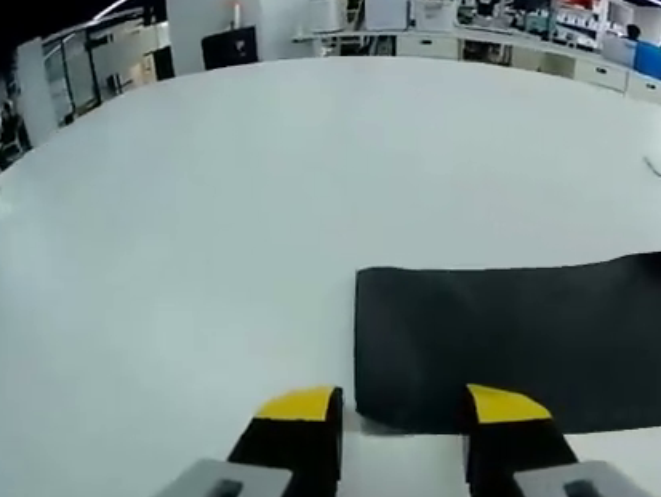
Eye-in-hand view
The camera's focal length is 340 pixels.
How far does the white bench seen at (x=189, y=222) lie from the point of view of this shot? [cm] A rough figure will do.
27 centimeters
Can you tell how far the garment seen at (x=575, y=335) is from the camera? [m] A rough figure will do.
0.13 meters
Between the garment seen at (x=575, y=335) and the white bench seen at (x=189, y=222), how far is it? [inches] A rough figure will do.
11 inches
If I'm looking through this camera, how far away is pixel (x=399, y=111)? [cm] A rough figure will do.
43 centimeters
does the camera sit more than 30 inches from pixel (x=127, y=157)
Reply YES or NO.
NO
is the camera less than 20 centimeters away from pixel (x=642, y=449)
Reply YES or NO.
YES
